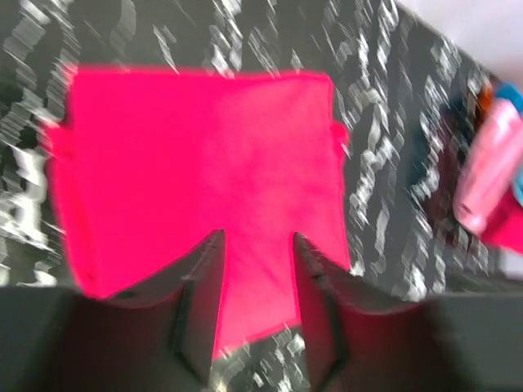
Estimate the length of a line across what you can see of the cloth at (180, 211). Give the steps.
Real size ≈ 24.3 cm
Endpoints: (55, 208), (343, 215)
Apparent size = √((343 − 55)² + (215 − 208)²) = 288 px
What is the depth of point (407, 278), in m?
0.42
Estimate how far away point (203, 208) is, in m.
0.24
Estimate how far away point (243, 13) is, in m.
0.29
